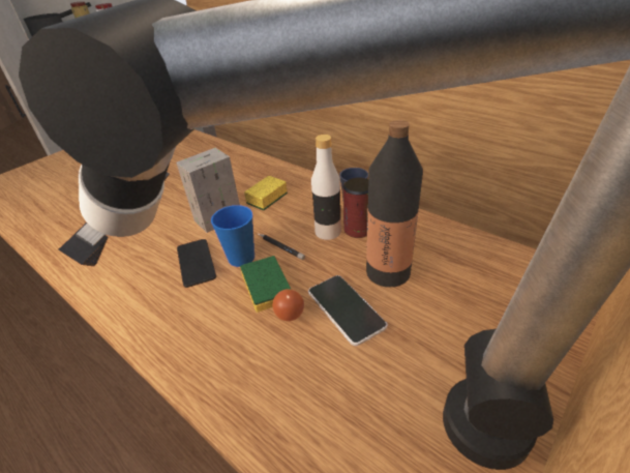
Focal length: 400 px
depth at the sponge at (264, 282) (millimeters): 764
foreground pick, the point at (166, 12) vs the cup at (235, 238): point at (166, 12)
the phone at (196, 263) camera distance (millimeters): 846
which farther the point at (180, 187) or the box at (208, 184): point at (180, 187)
camera distance the point at (61, 127) minus the point at (477, 28) (millimeters): 32
